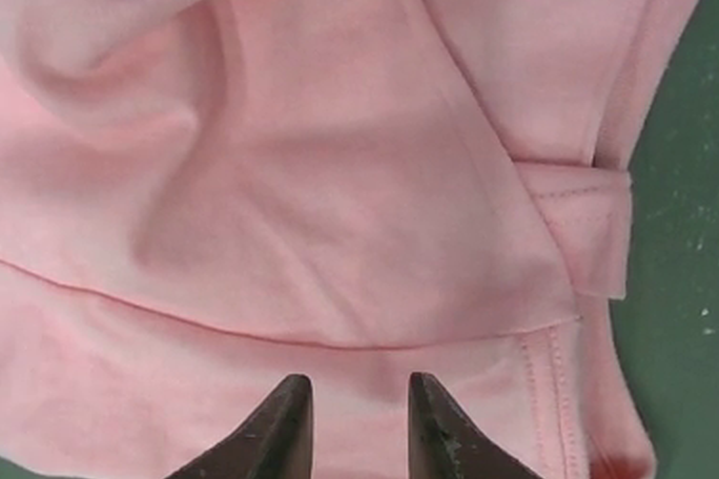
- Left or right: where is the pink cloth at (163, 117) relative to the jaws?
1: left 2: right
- 1: left
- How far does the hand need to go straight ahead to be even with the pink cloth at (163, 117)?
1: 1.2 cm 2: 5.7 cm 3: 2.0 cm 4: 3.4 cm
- 2: 5.7 cm
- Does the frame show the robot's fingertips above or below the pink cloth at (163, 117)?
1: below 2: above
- 1: below
